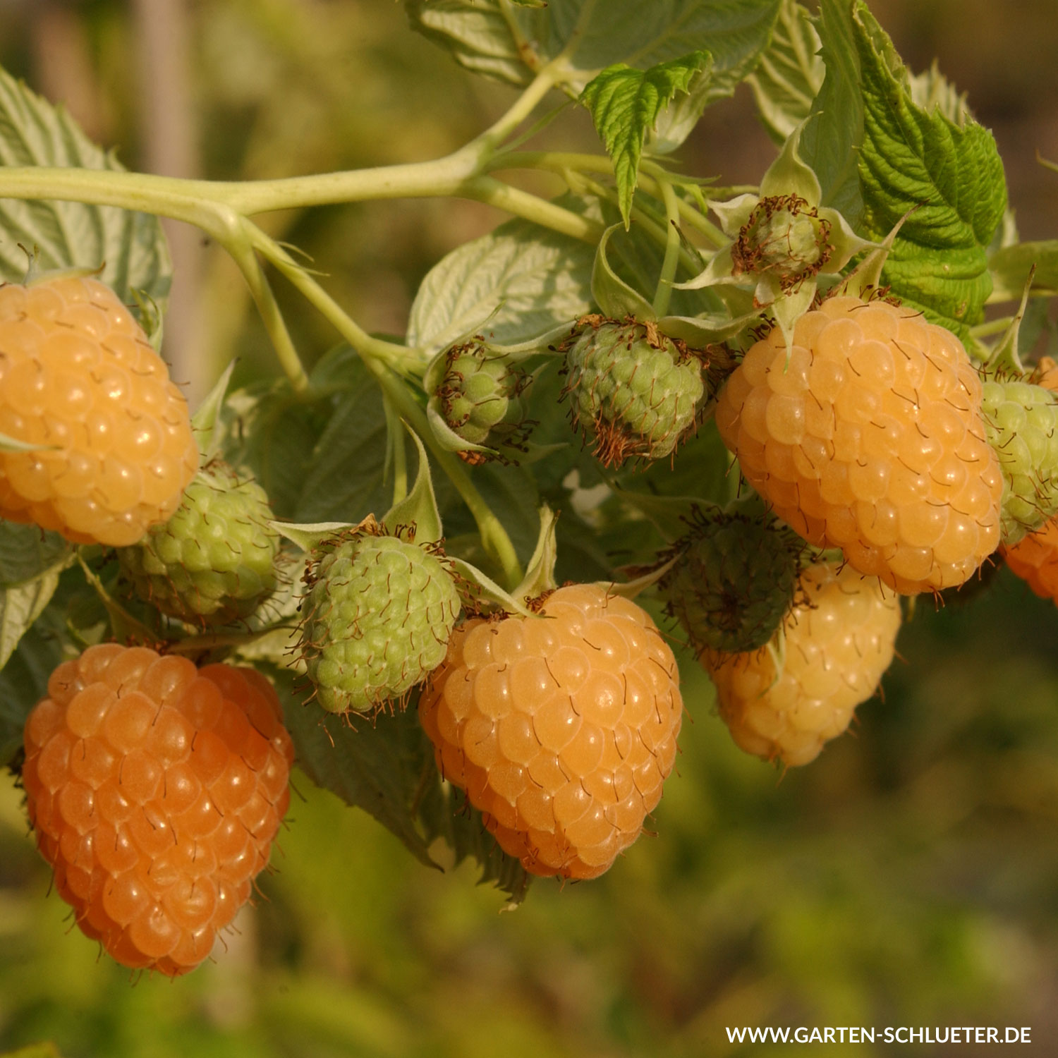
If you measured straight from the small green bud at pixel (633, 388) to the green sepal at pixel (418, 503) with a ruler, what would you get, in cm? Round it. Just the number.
2
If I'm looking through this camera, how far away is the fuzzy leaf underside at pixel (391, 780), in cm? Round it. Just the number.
14
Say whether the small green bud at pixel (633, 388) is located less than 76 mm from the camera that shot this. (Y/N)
N
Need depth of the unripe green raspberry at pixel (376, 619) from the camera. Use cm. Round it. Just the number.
12
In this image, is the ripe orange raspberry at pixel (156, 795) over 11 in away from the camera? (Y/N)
N
